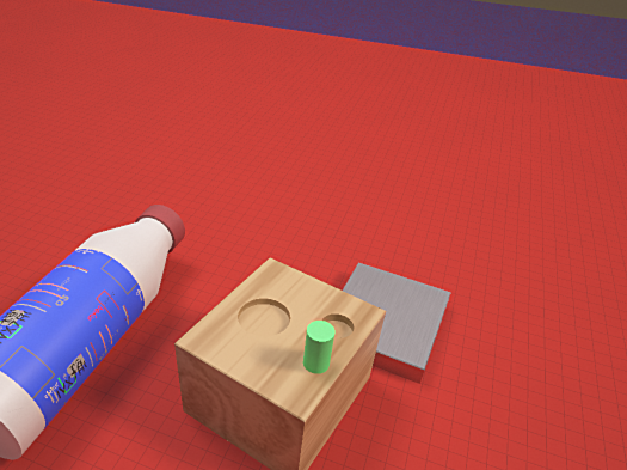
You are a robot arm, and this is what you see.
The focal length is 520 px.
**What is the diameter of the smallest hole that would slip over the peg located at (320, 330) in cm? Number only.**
1.1

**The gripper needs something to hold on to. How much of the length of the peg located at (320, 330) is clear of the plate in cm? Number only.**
2.0

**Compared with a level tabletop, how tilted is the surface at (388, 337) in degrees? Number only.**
0

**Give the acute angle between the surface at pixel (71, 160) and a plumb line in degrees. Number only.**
90

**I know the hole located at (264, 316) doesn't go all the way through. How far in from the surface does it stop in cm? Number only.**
0.4

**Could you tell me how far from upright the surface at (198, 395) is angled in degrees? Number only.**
0

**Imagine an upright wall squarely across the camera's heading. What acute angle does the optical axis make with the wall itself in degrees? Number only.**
54

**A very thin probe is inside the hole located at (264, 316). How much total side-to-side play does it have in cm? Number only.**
2.5

